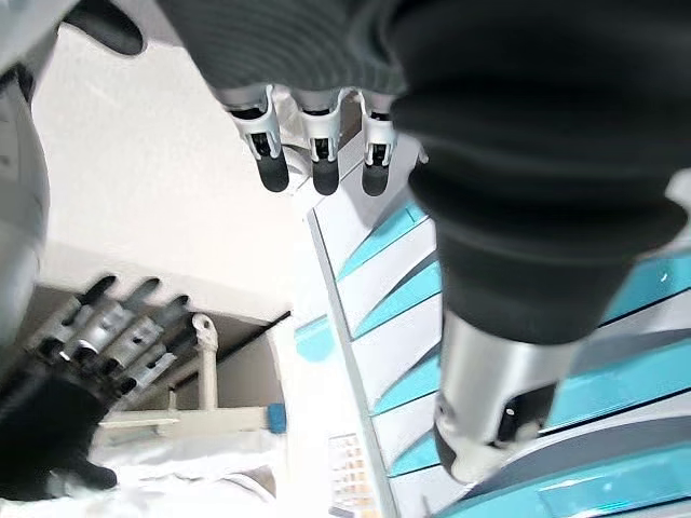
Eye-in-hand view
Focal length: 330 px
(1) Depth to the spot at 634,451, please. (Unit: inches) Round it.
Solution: About 12 in.
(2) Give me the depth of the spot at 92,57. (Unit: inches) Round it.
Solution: It's roughly 26 in from the lens.
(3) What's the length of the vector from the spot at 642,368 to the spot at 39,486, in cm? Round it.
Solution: About 45 cm apart.
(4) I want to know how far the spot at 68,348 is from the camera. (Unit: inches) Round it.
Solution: I'd estimate 8 in.
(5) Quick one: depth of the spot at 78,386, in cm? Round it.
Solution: 19 cm or so.
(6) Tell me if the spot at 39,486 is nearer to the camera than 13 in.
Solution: Yes
